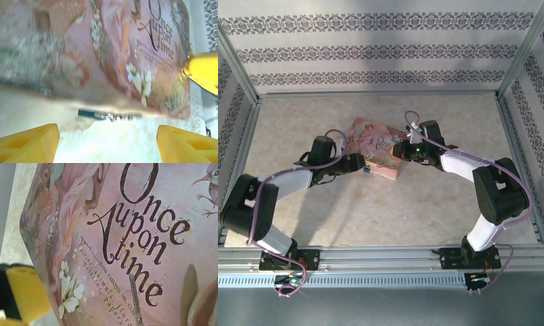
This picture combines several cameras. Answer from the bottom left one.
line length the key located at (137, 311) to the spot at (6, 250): 54.9 centimetres
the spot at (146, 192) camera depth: 11.5 centimetres
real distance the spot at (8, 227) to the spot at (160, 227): 56.5 centimetres
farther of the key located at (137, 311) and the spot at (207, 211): The key located at (137, 311)
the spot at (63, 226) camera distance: 17.9 centimetres
